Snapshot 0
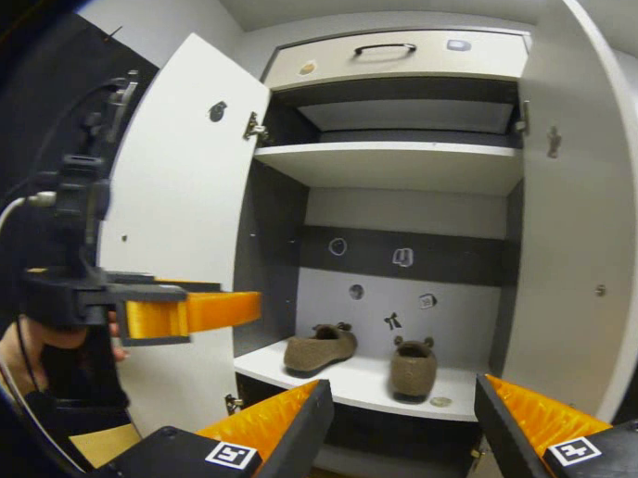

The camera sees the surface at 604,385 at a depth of 84mm.
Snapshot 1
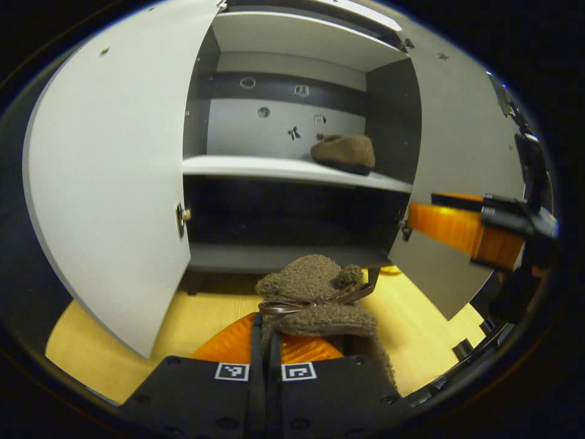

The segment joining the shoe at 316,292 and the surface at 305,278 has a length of 19mm.
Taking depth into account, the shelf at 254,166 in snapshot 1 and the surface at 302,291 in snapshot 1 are 256mm apart.
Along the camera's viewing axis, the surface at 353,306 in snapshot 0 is 682mm out.
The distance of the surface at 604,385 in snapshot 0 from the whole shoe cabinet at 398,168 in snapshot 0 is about 509mm.
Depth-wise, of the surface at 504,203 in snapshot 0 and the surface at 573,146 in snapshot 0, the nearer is the surface at 573,146 in snapshot 0.
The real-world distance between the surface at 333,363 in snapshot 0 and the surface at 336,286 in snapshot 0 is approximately 216mm.
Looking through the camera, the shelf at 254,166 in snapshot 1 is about 319mm away.
